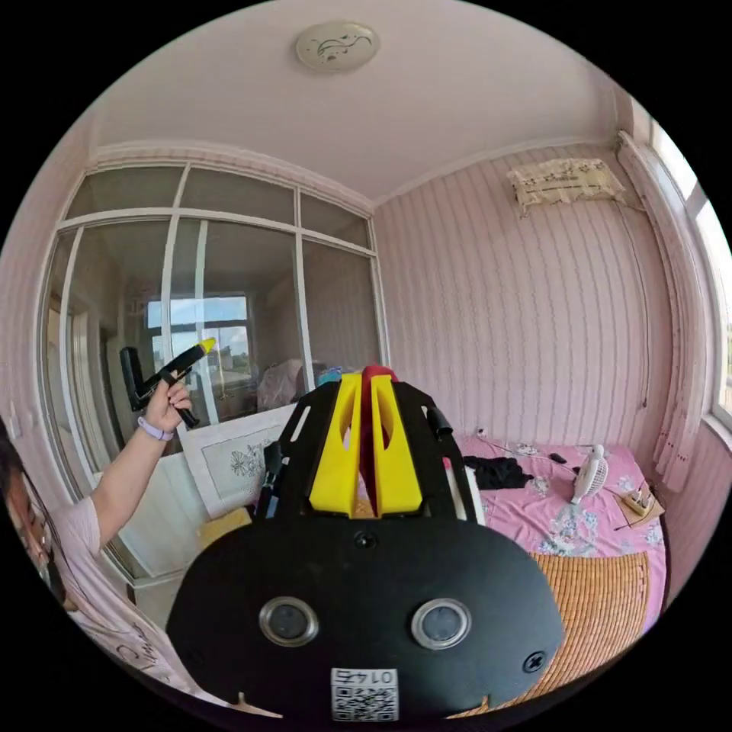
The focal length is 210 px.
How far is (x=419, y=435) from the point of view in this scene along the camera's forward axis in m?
0.08

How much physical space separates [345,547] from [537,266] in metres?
1.78

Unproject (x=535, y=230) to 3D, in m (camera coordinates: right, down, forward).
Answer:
(1.209, -1.017, 1.030)

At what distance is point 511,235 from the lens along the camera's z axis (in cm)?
116.7

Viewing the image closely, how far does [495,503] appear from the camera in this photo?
817 millimetres

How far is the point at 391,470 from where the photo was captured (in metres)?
0.07

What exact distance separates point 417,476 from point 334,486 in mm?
27

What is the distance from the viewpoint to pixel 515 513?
71.8cm

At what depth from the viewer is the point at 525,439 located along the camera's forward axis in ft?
4.34

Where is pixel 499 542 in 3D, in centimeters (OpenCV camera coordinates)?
(3.6, 4.5, 4.0)

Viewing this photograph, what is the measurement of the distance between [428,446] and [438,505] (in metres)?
0.02

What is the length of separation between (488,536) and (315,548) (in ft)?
0.15

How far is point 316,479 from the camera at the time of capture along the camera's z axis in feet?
0.21

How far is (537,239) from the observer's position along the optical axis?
104.3 cm

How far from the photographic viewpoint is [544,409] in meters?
1.21

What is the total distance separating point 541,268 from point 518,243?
0.834ft

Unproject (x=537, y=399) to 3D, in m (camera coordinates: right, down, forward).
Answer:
(1.236, 0.187, 1.252)
